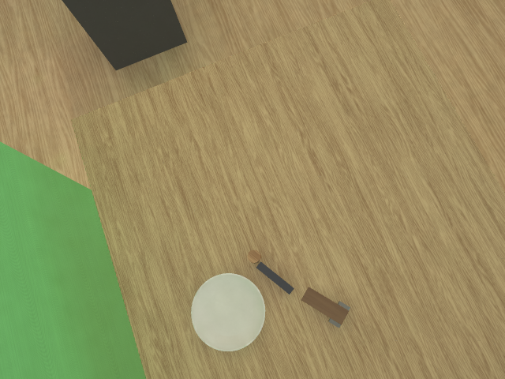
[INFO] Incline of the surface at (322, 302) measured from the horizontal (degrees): 14
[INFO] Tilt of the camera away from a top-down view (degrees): 15
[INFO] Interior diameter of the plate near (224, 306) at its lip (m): 0.20
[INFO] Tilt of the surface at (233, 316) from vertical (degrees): 90
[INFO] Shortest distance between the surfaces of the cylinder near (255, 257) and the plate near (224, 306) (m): 0.04
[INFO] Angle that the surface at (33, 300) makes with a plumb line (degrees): 0
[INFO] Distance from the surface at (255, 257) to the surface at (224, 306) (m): 0.16
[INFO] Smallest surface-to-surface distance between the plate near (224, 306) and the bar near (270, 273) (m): 0.04
